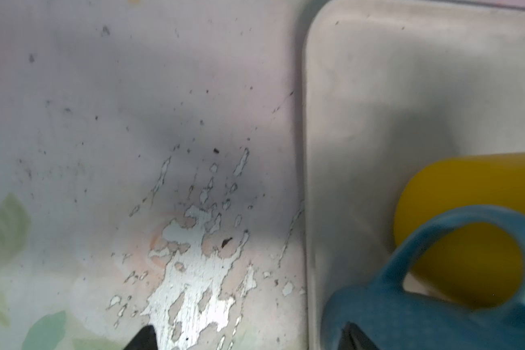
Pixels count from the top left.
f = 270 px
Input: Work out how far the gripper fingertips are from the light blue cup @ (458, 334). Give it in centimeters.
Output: I'd put it at 8 cm.
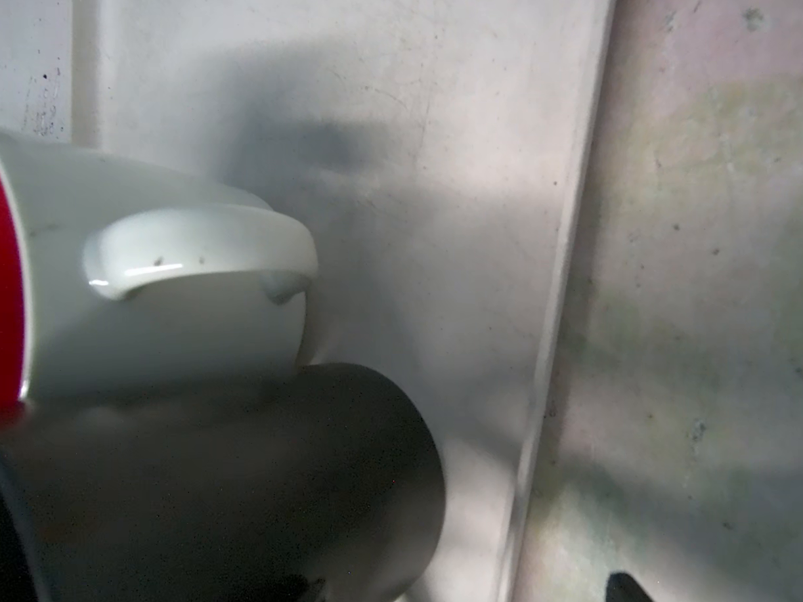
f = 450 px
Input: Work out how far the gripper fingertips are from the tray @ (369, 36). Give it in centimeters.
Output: I'd put it at 16 cm.
